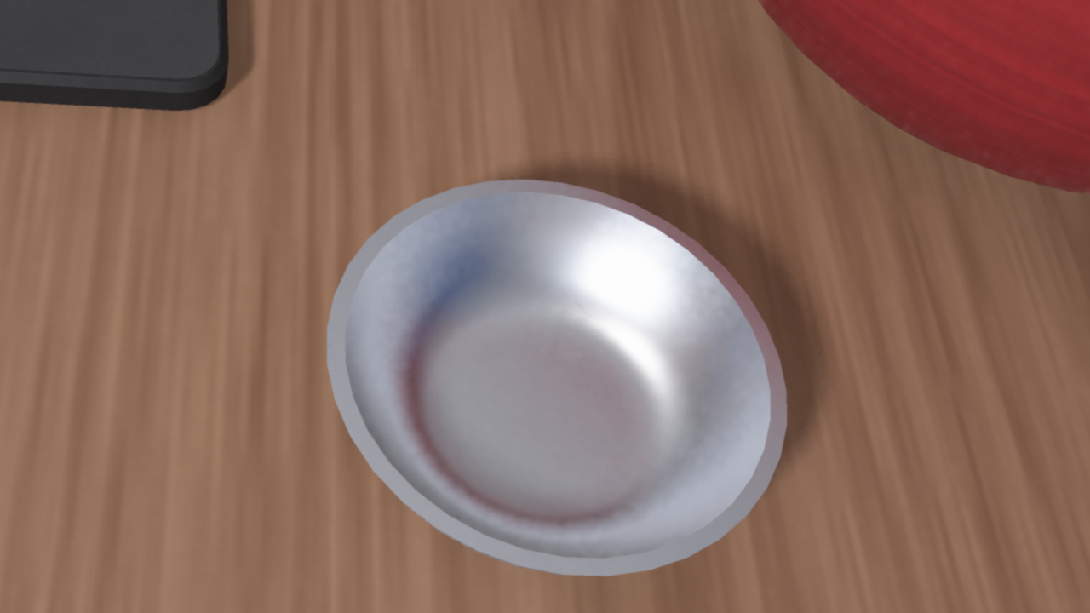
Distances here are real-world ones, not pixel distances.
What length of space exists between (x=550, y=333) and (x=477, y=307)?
14 millimetres

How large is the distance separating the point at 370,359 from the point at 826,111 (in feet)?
0.437

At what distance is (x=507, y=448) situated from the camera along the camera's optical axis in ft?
0.872

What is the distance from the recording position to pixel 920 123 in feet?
0.987

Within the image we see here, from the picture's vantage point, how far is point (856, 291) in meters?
0.312

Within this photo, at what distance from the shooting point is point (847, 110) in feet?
1.128

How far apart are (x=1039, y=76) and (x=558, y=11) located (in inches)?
4.54

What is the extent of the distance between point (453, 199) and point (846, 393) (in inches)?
3.35

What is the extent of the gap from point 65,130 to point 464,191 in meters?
0.078

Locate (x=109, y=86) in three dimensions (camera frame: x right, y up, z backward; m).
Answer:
(-0.082, 0.041, -0.289)

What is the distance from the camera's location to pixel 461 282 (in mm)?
279

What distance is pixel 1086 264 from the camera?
33.3cm

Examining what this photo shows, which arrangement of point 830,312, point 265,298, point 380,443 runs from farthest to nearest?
point 830,312, point 265,298, point 380,443

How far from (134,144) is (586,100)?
9.4 centimetres

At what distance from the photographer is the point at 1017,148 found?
289mm

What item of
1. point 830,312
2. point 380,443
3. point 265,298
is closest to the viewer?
point 380,443

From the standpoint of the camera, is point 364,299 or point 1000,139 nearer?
point 364,299

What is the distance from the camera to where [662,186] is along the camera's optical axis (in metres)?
0.317

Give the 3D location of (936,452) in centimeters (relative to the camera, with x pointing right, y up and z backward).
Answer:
(7.4, -2.8, -29.2)

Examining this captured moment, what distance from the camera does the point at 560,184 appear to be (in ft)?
0.926

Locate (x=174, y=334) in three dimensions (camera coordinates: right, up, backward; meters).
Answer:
(-0.064, -0.005, -0.268)

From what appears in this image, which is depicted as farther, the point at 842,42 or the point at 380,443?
the point at 842,42

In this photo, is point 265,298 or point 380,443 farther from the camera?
point 265,298
